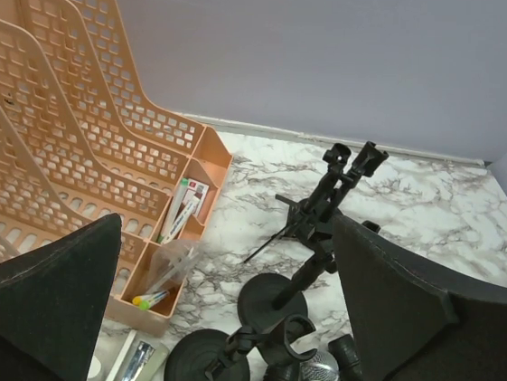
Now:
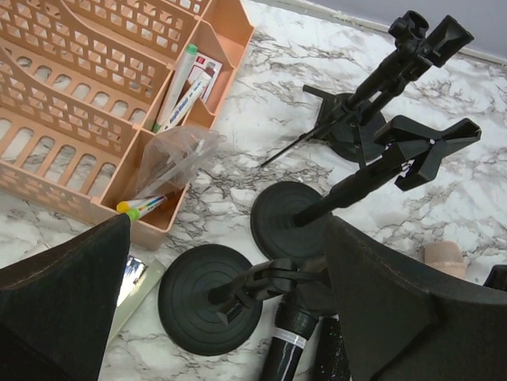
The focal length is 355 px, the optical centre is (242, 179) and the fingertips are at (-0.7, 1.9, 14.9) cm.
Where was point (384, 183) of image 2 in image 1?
[322, 269]
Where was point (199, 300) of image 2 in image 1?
[196, 376]
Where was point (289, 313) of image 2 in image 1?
out of view
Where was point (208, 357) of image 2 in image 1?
out of view
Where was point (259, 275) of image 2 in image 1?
[232, 339]
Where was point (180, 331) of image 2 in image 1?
out of view
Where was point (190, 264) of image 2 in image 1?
[189, 346]
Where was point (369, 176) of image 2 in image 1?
[312, 265]
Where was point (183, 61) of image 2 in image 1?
[179, 190]
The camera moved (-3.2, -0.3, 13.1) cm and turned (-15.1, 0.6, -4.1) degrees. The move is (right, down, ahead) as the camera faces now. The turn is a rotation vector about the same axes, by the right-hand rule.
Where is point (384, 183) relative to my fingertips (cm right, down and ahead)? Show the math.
In image 1: (322, 269)
Lens distortion: small
With the camera's turn undone = (322, 269) rotated by (15.1, -0.6, 4.1) degrees = (312, 179)
Disparity in x = 312 - 384 = -72 px
Pixels from centre = 312 - 242 = 70 px
Depth = (focal length * move right - pixels from centre * move ahead) / disparity = (355 * (-3.2) - 70 * 13.1) / (-72) = (-1136 - 917) / (-72) = -2053 / (-72) = 28.5 cm
Right of the camera = (x - centre x) * depth / focal length = (384 - 242) * 28.5 / 355 = 11.4 cm
Down from the camera = (y - centre y) * depth / focal length = (183 - 179) * 28.5 / 355 = 0.3 cm
From the fingertips = (right, down, depth) - fingertips = (11.4, 0.3, 28.5) - (-0.7, 1.9, 14.9) = (12.1, -1.6, 13.6) cm
Between the fingers? no
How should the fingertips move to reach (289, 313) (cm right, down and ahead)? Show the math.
In image 1: out of view, so can't triangulate
Estimated depth: about 36.6 cm
Right of the camera = (x - centre x) * depth / focal length = (289 - 242) * 36.6 / 355 = 4.8 cm
Down from the camera = (y - centre y) * depth / focal length = (313 - 179) * 36.6 / 355 = 13.8 cm
From the fingertips = (right, down, depth) - fingertips = (4.8, 13.8, 36.6) - (-0.7, 1.9, 14.9) = (5.5, 11.9, 21.7) cm
Between the fingers? no
